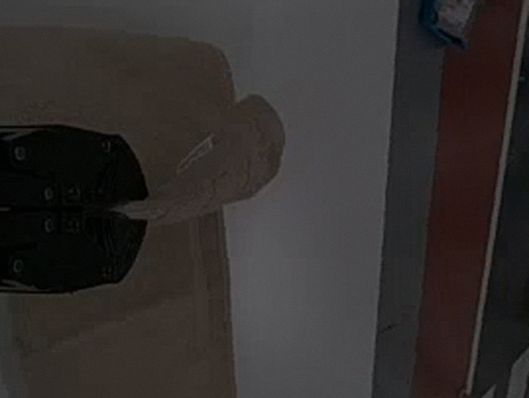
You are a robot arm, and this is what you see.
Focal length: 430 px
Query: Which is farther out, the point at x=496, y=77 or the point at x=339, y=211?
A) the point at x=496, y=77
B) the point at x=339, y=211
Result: A
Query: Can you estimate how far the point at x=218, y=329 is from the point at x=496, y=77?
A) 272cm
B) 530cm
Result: A
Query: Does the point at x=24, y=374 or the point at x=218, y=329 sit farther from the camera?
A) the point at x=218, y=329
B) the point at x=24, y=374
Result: A
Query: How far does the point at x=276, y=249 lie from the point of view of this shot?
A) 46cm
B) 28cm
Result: A
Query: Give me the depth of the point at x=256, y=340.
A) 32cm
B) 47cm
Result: B
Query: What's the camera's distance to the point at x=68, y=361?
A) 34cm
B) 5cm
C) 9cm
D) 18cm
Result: A
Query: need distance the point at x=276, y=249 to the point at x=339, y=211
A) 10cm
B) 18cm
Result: A
